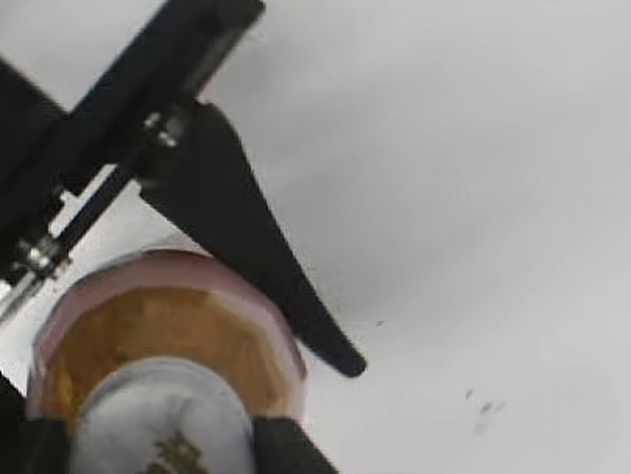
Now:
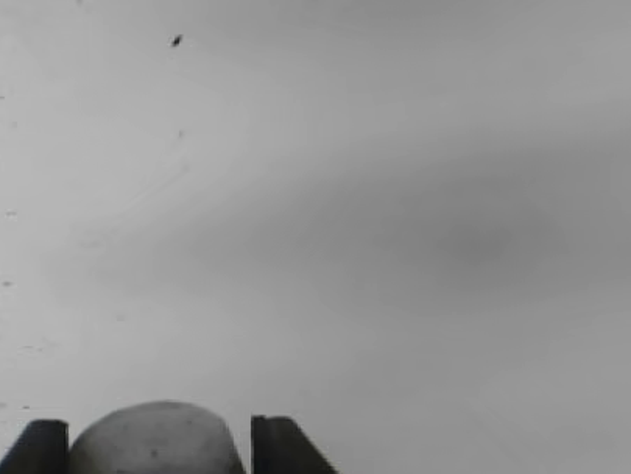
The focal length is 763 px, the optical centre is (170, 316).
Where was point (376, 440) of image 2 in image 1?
out of view
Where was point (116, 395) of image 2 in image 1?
out of view
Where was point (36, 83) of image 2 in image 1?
out of view
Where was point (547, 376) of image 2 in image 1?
out of view
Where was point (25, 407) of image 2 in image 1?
out of view
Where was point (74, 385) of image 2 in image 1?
out of view
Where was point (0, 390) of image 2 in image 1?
out of view
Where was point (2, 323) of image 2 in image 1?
out of view
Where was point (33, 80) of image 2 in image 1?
out of view
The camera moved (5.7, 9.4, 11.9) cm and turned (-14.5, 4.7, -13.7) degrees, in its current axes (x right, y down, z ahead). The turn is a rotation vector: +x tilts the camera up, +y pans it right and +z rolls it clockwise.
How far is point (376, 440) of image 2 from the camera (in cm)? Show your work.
Match in image 1: out of view, so can't triangulate
Depth by eye ≈ 27.2 cm
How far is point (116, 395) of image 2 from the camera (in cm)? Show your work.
Match in image 1: out of view, so can't triangulate
Depth by eye ≈ 26.6 cm
